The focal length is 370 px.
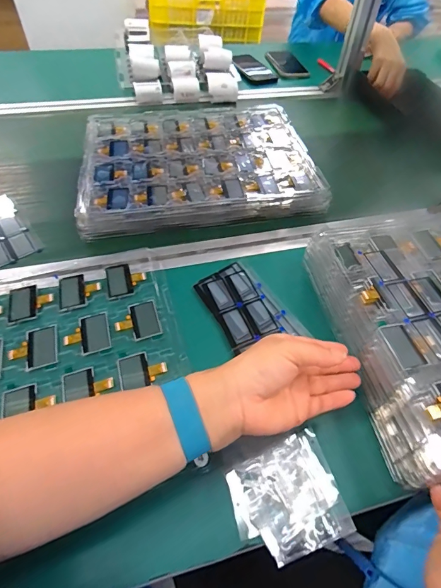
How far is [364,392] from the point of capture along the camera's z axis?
398mm

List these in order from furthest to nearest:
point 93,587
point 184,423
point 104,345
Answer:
point 104,345
point 93,587
point 184,423

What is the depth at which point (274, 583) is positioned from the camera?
0.554 meters

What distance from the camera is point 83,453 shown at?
0.276 metres

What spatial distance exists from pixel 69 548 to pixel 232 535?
5.16 inches

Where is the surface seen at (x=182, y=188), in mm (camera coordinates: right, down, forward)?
(-57, -159, 527)

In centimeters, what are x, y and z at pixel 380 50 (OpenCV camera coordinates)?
(35.7, -54.0, 71.8)

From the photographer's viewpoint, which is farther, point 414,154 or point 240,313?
point 414,154

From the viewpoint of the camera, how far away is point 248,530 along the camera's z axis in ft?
1.127

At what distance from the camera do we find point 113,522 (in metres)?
0.350

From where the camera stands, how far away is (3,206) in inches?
21.63

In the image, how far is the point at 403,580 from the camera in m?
0.408

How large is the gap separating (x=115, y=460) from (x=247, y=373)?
0.359 feet

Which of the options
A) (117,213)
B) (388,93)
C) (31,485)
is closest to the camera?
(31,485)

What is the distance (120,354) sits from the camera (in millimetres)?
423

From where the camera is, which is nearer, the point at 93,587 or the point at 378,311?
the point at 93,587

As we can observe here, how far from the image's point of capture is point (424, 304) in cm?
39.9

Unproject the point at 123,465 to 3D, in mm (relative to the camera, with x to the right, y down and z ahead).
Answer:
(-66, 115, 283)

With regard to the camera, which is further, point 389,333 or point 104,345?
point 104,345

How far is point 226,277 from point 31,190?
355 millimetres

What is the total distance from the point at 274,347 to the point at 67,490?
0.173 meters

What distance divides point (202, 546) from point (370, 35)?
0.900 m

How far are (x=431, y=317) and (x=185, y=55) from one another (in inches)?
29.52
